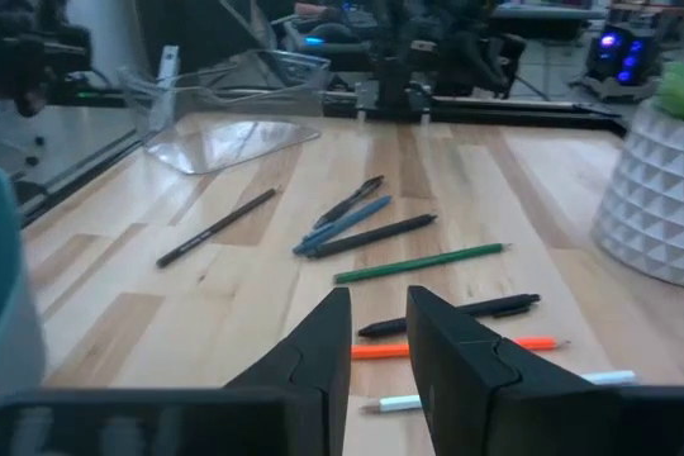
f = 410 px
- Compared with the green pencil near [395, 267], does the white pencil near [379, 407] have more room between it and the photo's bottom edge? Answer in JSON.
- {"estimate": "no"}
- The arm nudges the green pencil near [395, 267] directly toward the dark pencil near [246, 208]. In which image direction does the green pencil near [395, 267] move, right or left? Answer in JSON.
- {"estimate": "left"}
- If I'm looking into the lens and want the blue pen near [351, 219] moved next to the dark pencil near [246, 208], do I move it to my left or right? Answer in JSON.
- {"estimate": "right"}
